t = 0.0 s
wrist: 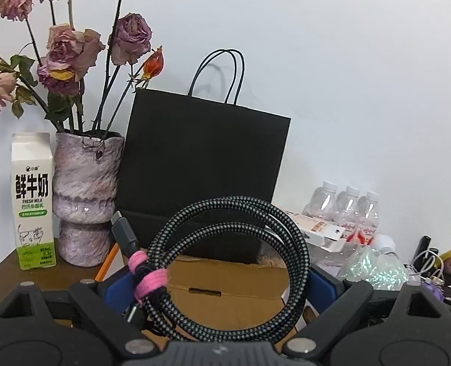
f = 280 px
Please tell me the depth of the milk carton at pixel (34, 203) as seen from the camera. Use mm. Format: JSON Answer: {"value_mm": 371}
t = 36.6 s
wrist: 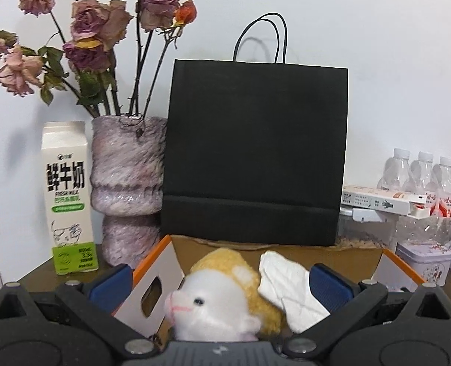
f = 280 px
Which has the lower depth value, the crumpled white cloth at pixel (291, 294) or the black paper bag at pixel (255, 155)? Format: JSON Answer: {"value": "crumpled white cloth"}
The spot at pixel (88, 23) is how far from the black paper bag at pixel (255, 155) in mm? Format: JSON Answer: {"value_mm": 280}
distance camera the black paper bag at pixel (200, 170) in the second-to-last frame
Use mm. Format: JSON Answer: {"value_mm": 437}
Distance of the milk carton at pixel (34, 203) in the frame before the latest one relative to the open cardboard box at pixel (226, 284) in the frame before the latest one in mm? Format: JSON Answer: {"value_mm": 362}
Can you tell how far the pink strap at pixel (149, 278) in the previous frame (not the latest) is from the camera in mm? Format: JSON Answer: {"value_mm": 118}
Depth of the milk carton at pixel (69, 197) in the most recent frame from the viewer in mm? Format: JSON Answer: {"value_mm": 359}
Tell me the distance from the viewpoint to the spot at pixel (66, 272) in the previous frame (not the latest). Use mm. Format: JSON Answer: {"value_mm": 414}
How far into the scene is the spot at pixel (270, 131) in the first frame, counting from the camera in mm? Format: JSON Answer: {"value_mm": 427}
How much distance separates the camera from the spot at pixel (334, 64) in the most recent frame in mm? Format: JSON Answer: {"value_mm": 451}
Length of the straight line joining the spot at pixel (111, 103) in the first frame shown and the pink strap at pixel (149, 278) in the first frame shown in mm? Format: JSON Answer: {"value_mm": 464}
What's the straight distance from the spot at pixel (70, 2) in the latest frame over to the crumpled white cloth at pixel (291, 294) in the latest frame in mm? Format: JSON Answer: {"value_mm": 699}
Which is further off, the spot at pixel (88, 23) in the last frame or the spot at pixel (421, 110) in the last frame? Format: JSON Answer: {"value": "spot at pixel (421, 110) in the last frame"}
